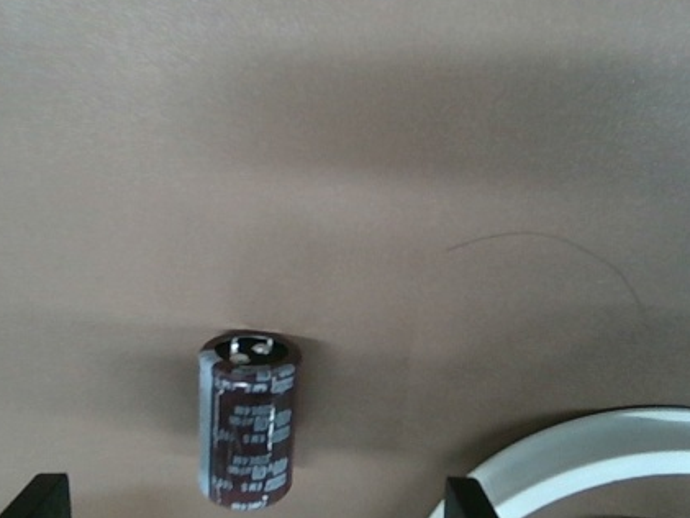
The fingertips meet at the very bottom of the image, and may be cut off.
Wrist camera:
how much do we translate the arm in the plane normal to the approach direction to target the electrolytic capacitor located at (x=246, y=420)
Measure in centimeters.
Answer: left by 0.4cm / up by 1.9cm
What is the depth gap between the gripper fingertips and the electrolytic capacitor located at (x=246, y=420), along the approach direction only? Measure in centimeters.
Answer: 1.7cm
